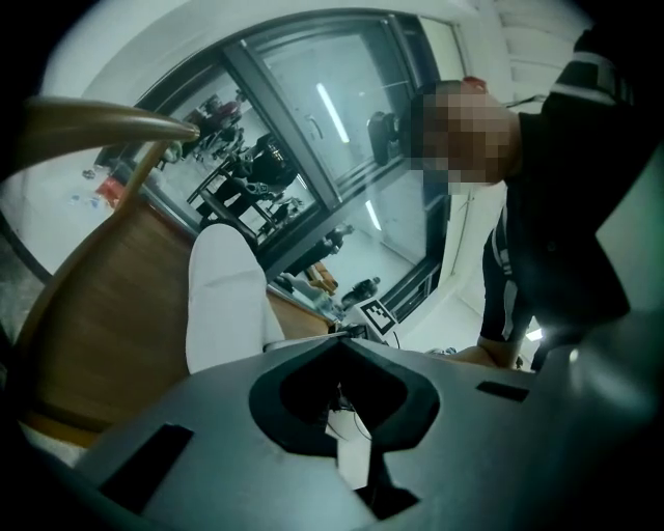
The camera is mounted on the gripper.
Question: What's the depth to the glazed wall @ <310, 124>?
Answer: 52.6 cm

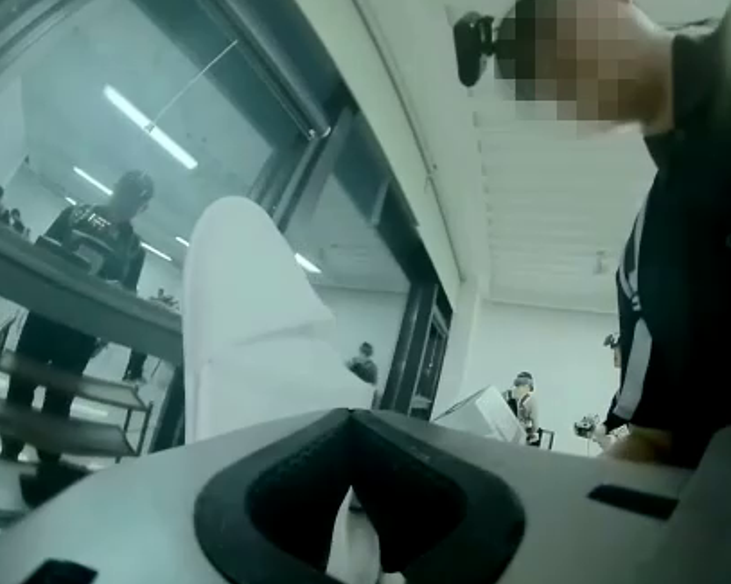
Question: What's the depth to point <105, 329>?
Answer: 37.6 cm

